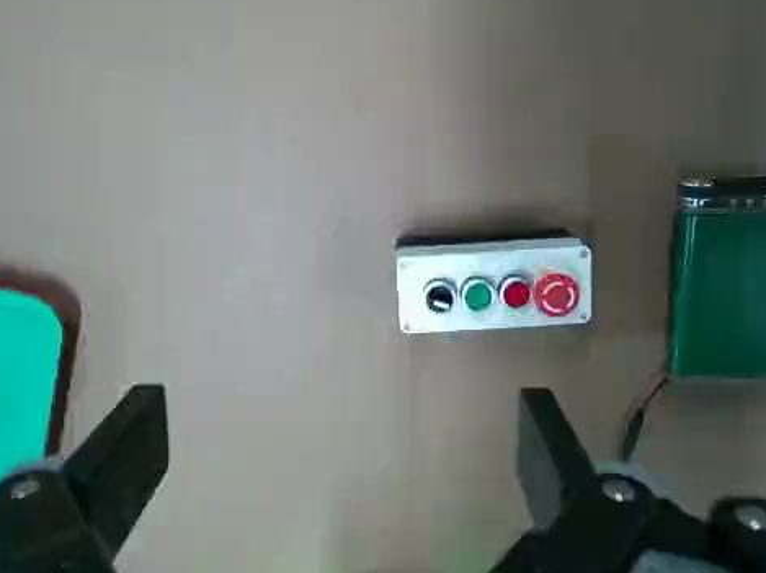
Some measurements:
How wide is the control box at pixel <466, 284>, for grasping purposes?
About 7.7 cm.
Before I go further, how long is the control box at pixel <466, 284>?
About 16.8 cm.
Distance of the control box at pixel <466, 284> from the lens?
About 55.0 cm.
